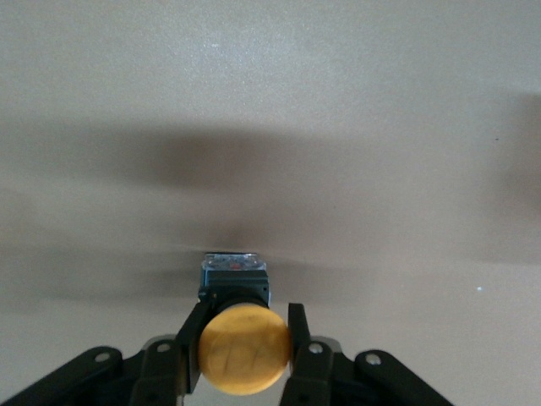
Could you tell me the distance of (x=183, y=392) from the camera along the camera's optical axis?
11.1cm

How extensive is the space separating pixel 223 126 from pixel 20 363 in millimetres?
197

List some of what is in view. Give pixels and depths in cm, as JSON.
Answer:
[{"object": "yellow-orange-capped button", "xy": [243, 348], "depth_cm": 12.8}]

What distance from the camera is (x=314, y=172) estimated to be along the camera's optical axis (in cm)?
19.4

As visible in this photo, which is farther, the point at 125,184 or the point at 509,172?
the point at 509,172

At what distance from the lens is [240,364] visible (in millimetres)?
128

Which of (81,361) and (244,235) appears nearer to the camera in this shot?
(81,361)

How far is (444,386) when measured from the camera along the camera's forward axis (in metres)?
0.25

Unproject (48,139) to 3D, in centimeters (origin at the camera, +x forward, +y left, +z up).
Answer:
(17.2, 11.9, 3.5)

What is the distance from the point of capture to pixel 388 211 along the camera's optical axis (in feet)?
0.68

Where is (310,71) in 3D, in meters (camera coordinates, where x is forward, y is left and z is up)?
(0.179, -0.021, 0.073)

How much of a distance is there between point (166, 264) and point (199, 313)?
64mm

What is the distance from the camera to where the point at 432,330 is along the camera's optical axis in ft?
0.78

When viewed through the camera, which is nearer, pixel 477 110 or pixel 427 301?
pixel 477 110

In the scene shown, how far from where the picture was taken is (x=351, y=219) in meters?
0.20

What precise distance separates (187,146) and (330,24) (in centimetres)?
10.1

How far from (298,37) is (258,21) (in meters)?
0.02

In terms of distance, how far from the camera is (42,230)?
0.18m
